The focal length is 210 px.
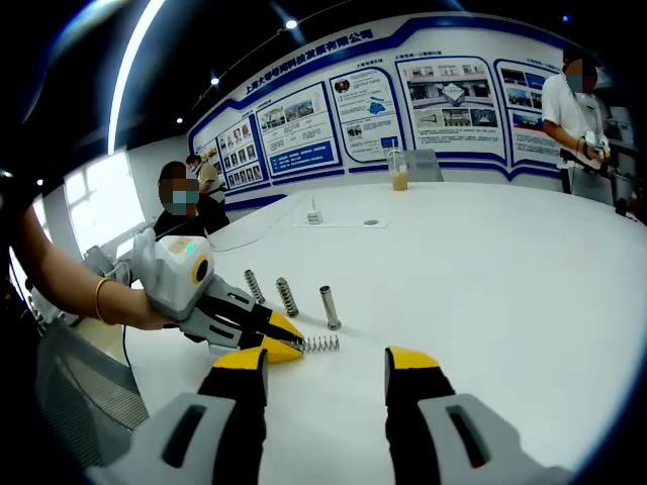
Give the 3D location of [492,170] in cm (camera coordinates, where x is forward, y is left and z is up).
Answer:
(148.5, -160.3, 77.1)

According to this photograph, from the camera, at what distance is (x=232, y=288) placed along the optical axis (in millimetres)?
228

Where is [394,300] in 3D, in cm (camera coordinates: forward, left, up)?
(26.4, -8.9, -6.7)

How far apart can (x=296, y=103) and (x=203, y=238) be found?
2.68 metres

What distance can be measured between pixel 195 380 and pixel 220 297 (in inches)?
4.61

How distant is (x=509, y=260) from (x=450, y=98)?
1.99 metres

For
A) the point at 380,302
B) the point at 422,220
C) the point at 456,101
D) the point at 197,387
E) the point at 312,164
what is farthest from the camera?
the point at 312,164

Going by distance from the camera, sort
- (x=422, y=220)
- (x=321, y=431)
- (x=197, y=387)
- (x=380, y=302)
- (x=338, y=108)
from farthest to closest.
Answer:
(x=338, y=108)
(x=422, y=220)
(x=380, y=302)
(x=197, y=387)
(x=321, y=431)

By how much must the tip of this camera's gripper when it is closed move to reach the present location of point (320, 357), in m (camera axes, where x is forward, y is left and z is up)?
(0.082, 0.011, -0.053)

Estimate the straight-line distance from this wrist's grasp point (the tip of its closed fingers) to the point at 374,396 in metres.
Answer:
0.08

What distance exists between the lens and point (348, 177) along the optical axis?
2.38 m

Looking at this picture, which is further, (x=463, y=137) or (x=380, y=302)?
(x=463, y=137)

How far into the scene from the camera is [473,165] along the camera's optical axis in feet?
5.18

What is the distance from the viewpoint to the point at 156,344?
0.25 m

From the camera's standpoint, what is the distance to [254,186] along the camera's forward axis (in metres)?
3.24

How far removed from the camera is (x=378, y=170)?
2.15 m

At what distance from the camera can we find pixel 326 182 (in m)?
2.57

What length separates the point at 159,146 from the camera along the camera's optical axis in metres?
3.18

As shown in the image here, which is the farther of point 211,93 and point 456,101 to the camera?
point 211,93

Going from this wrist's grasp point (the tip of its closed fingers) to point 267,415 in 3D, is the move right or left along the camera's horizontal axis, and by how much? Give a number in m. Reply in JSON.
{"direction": "left", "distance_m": 0.059}

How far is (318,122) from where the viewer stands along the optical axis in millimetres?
2172

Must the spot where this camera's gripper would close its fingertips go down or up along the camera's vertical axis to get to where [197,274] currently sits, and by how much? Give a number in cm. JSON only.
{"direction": "up", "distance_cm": 4.0}

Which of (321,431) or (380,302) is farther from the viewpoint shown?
(380,302)

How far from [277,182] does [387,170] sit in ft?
5.33

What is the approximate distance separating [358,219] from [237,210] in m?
3.77

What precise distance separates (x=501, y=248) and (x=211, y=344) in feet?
1.54

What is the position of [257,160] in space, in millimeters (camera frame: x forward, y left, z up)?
(2919, 1065, 1371)
